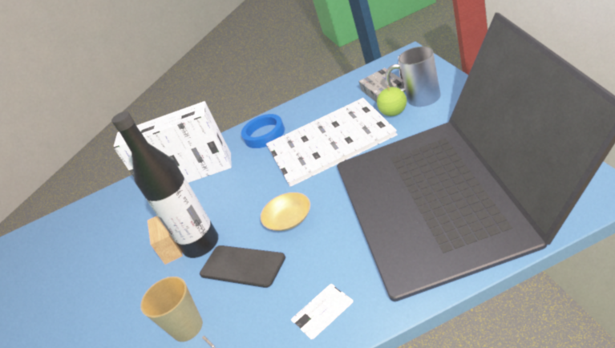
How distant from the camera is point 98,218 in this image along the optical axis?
1.196 meters

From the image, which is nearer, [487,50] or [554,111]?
[554,111]

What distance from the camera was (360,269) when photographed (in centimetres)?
85.3

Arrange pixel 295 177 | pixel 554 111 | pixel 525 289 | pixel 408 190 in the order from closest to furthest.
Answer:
pixel 554 111
pixel 408 190
pixel 295 177
pixel 525 289

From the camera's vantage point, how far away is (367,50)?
89.44 inches

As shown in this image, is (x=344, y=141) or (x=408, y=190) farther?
(x=344, y=141)

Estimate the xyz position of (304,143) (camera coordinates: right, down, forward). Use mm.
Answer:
(-7, -67, 1152)

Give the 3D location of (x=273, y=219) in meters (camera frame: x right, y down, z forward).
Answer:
(-0.065, 0.086, 1.002)

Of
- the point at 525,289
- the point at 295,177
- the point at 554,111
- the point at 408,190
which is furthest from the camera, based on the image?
the point at 525,289

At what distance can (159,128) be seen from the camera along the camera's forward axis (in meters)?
1.112

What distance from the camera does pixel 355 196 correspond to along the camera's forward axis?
3.180 ft

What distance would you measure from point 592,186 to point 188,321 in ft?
2.189

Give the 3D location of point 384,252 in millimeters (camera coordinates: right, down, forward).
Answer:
(123, 126, 847)

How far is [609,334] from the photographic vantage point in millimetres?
1563

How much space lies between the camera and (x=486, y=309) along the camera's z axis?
5.736 ft

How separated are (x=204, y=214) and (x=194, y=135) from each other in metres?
0.220

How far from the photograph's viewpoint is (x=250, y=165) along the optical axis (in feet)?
3.839

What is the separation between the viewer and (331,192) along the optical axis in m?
1.019

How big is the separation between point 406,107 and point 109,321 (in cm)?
72.8

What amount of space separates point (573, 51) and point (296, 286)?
798 mm

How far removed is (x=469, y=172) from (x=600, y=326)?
1.004 m

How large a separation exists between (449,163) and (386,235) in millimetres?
193
